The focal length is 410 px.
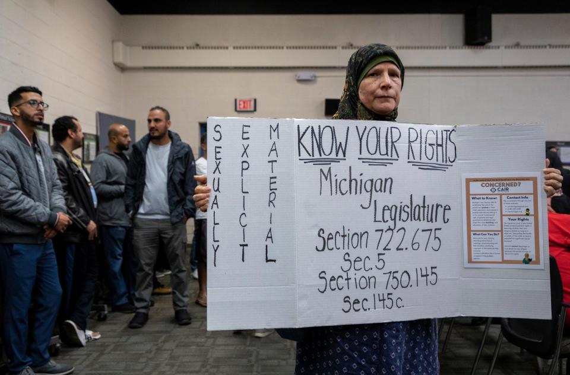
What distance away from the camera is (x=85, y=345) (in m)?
2.96

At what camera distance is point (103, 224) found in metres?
3.70

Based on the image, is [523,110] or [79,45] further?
[523,110]

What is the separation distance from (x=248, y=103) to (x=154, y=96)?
5.17 ft

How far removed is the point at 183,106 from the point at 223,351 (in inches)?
192

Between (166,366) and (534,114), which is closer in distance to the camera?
(166,366)

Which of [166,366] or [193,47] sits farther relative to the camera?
[193,47]

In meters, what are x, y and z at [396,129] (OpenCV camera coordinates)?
(0.30, -0.16, 1.12)

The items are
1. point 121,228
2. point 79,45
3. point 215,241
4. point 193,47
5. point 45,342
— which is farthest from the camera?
point 193,47

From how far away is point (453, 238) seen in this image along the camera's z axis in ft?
3.71

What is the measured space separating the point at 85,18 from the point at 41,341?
458 centimetres

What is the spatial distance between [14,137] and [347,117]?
204 cm

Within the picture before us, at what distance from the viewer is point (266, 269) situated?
104 centimetres

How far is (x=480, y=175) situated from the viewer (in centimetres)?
113

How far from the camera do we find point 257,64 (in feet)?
22.3

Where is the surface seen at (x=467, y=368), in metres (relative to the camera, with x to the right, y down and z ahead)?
(1.14, 1.13, 2.59)

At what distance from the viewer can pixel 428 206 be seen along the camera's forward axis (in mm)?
1124

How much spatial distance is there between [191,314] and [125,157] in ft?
5.35

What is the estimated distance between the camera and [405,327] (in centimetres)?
109

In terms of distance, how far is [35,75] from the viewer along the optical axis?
14.0ft

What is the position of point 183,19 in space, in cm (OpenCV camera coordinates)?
(-166, -275, 680)

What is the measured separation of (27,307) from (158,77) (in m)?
5.21

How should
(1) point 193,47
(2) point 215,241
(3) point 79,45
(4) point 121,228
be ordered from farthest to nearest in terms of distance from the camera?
(1) point 193,47 > (3) point 79,45 > (4) point 121,228 > (2) point 215,241
